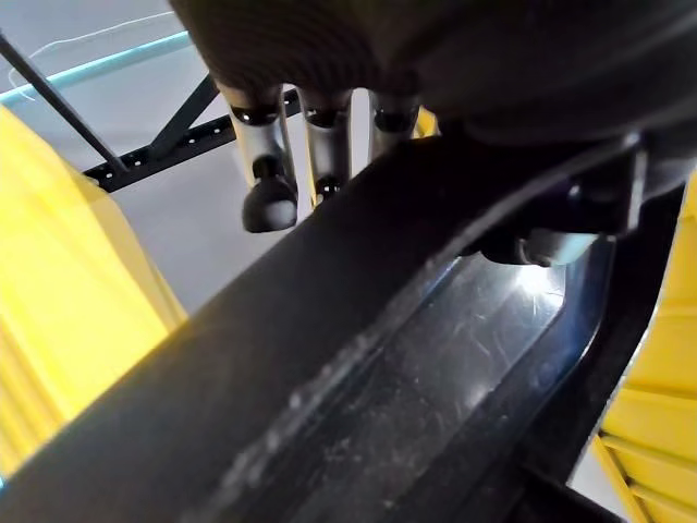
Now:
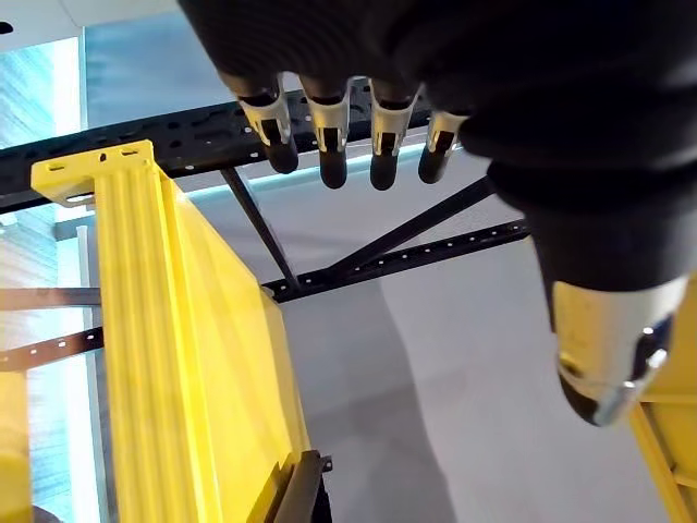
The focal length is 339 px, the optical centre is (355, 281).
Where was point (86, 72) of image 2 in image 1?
out of view
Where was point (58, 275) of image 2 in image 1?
out of view
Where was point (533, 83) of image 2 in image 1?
on the gripper
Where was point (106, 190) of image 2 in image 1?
out of view
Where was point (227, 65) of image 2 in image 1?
on the gripper
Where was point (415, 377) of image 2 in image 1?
hidden
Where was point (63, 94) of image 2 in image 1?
out of view
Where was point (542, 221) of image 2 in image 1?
on the gripper
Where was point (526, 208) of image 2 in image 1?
on the gripper
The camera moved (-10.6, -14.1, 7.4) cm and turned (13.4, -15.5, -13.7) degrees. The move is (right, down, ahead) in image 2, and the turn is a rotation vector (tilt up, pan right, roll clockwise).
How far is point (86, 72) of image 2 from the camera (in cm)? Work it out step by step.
Match in image 1: out of view, so can't triangulate
Depth ≈ 108.3 cm
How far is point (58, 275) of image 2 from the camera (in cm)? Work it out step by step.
Match in image 1: out of view, so can't triangulate
Depth ≈ 91.5 cm
